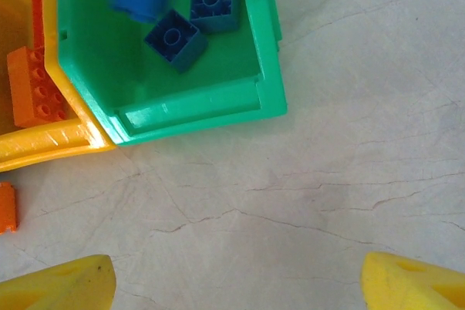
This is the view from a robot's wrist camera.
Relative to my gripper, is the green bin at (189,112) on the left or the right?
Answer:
left
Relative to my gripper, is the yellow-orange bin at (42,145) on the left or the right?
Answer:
left
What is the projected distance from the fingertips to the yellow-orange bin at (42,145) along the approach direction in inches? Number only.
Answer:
5.1
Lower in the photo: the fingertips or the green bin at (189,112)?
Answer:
the fingertips
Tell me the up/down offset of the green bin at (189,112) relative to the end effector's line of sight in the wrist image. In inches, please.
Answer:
up: 0.5
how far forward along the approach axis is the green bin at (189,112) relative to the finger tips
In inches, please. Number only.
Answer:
4.5
